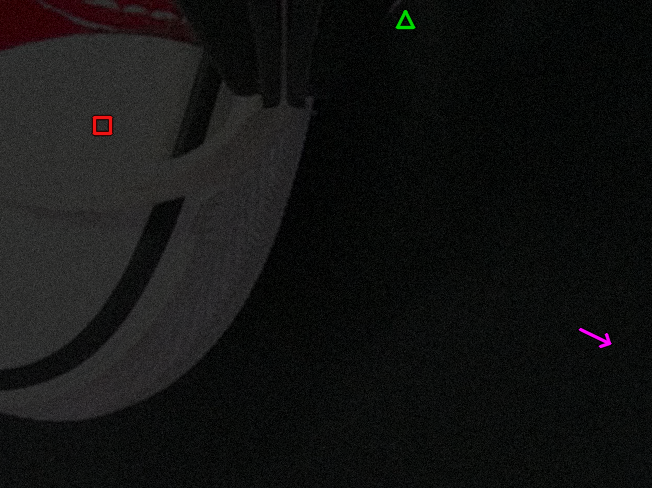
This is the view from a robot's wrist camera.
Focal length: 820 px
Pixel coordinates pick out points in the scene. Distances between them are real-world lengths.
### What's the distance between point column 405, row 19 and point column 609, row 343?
0.058 metres

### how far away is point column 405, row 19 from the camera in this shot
0.128 metres

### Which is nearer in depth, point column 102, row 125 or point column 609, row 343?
point column 102, row 125

